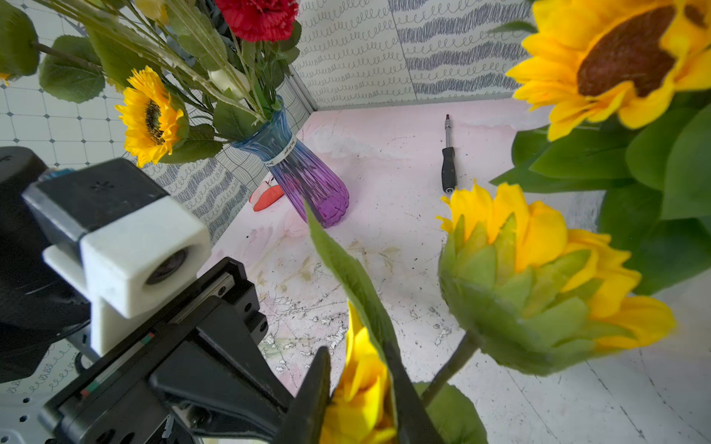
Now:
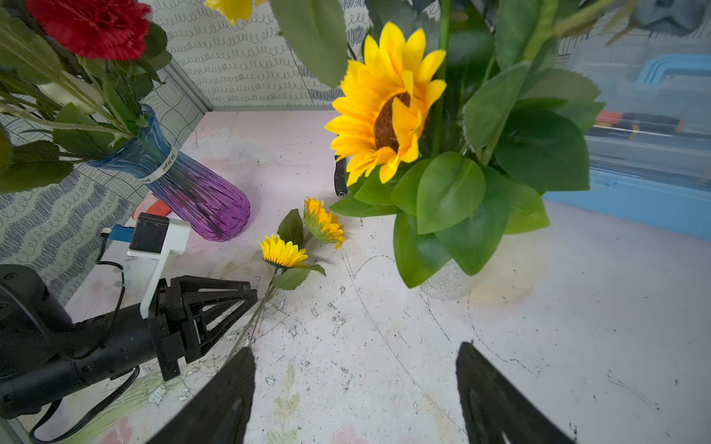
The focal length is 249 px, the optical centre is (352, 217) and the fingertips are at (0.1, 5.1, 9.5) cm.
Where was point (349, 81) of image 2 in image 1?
[556, 7]
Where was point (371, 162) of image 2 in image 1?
[590, 109]
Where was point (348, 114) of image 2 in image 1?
[542, 54]
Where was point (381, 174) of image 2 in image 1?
[625, 118]
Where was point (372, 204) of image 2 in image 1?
[561, 178]
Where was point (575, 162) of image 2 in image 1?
out of view
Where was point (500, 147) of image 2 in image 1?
out of view
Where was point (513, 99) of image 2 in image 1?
out of view
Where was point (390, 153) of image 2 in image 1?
[633, 91]
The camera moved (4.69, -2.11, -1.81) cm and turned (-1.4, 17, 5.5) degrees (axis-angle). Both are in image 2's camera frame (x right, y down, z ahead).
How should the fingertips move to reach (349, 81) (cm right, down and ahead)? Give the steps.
In image 1: (556, 7)
Lens distortion: small
Without the rotation = (556, 7) rotated by (1.4, -17, -5.5) degrees = (440, 18)
Shift in x = 440 - 349 = 91 px
Pixels from centre = 440 - 352 = 88 px
Depth = (focal length * move right - pixels from centre * move ahead) / shift = (249 * 4.69 - 88 * (-1.81)) / 91 = (1167.81 - (-159.28)) / 91 = 1327.09 / 91 = 14.6 cm
Right of the camera ≈ -0.2 cm
Down from the camera ≈ -7.4 cm
Offset = (right, down, depth) - fingertips = (-0.2, -7.4, 14.6) - (0.1, 5.1, 9.5) = (-0.3, -12.5, 5.1) cm
Between the fingers? no
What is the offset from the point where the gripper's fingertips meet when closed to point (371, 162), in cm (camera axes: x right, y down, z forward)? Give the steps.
In image 1: (590, 109)
Lens distortion: small
Without the rotation = (590, 109) rotated by (1.4, -17, -5.5) degrees = (470, 108)
Shift in x = 470 - 371 = 99 px
Pixels from centre = 470 - 352 = 118 px
Depth = (focal length * move right - pixels from centre * move ahead) / shift = (249 * 4.69 - 118 * (-1.81)) / 99 = (1167.81 - (-213.58)) / 99 = 1381.39 / 99 = 14.0 cm
Right of the camera ≈ 1.1 cm
Down from the camera ≈ -2.8 cm
Offset = (right, down, depth) - fingertips = (1.1, -2.8, 14.0) - (0.1, 5.1, 9.5) = (1.0, -7.9, 4.5) cm
Between the fingers? no
